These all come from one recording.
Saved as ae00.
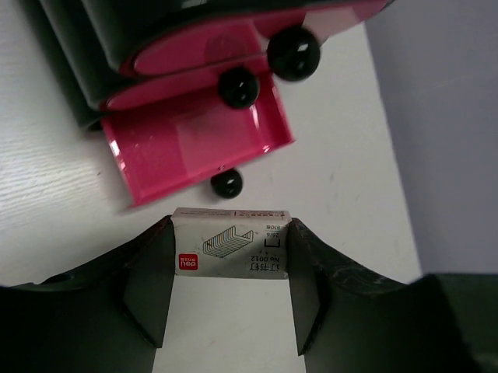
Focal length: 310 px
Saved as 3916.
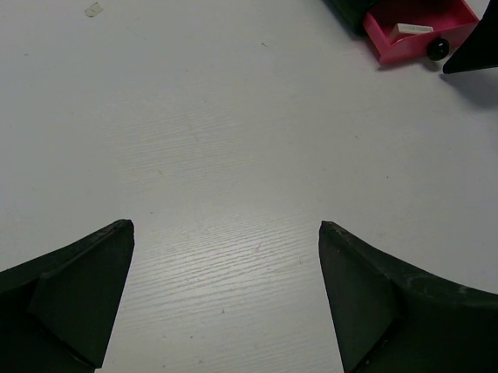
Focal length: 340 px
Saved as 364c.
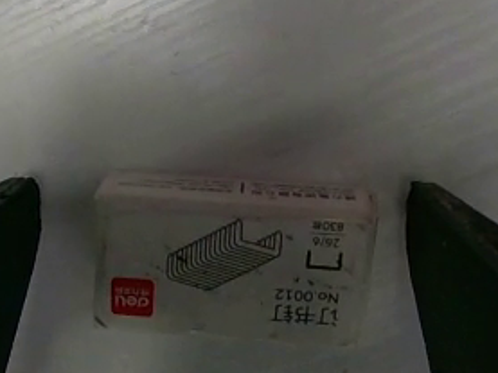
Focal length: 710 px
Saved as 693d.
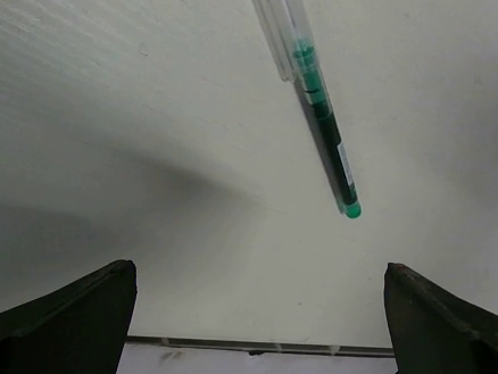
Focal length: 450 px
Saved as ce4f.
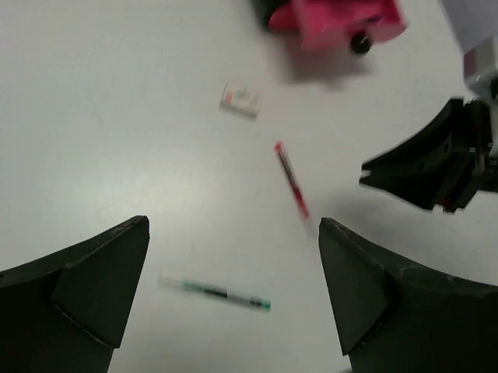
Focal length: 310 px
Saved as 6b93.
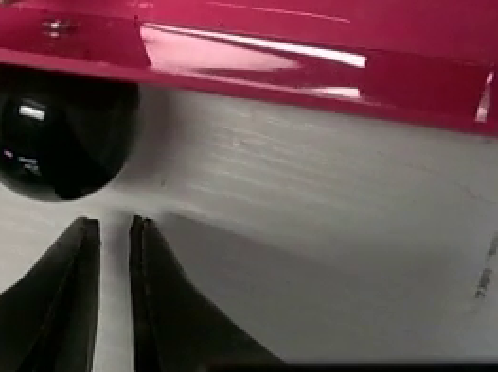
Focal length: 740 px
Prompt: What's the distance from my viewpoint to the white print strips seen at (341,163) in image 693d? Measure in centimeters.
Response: 22.0

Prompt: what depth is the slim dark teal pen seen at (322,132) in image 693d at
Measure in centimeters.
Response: 20.8

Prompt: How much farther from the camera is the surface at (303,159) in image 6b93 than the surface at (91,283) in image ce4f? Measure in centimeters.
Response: 5.0

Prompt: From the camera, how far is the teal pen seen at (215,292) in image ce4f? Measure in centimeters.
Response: 37.4

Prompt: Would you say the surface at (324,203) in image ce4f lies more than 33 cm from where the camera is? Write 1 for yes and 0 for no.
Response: 1

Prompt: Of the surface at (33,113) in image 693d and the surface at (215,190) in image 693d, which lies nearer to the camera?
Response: surface at (33,113) in image 693d

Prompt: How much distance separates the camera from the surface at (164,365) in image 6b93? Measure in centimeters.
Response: 7.9

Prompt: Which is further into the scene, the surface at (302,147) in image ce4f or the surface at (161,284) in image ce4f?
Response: surface at (302,147) in image ce4f

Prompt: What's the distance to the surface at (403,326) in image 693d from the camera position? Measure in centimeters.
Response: 12.0

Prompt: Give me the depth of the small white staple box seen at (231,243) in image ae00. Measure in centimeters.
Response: 13.8

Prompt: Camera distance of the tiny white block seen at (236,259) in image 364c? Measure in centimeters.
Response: 14.0

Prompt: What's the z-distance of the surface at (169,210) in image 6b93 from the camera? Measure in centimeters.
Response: 15.4

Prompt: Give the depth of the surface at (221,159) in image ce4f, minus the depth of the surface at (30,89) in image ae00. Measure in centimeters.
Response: 19.4

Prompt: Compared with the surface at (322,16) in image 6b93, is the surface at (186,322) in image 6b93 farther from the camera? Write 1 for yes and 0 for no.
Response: 0

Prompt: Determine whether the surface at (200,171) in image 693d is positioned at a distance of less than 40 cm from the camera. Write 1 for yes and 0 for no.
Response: 1

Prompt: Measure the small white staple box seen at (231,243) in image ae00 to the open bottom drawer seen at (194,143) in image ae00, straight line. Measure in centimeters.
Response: 17.6

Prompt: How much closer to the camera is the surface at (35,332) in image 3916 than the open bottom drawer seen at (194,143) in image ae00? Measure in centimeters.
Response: 21.7

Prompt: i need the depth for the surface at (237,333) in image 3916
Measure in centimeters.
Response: 33.4

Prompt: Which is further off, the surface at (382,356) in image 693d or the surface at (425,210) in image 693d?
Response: surface at (382,356) in image 693d

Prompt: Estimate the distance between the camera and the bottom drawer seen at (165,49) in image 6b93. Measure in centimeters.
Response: 12.6

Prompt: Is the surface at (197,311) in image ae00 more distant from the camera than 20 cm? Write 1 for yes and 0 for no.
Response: 1

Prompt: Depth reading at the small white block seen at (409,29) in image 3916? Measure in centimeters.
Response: 50.0

